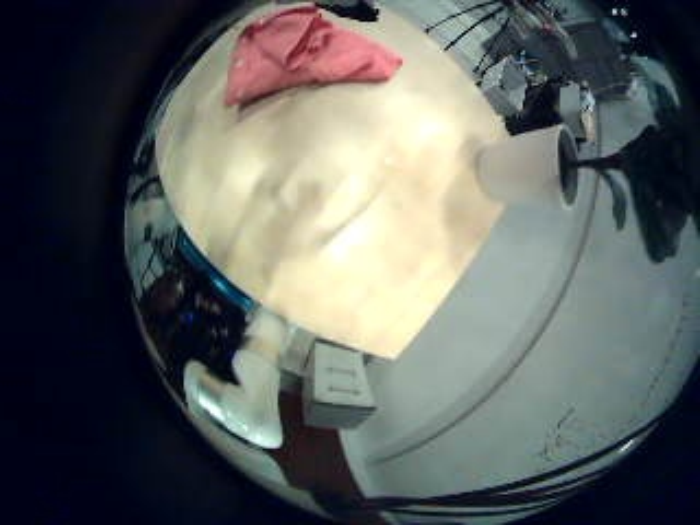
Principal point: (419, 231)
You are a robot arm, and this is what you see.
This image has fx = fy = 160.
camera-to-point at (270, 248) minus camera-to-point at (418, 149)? Approx. -9.0 cm.
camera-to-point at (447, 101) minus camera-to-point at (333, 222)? Approx. 4.6 cm.
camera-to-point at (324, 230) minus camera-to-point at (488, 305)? Approx. -46.3 cm.
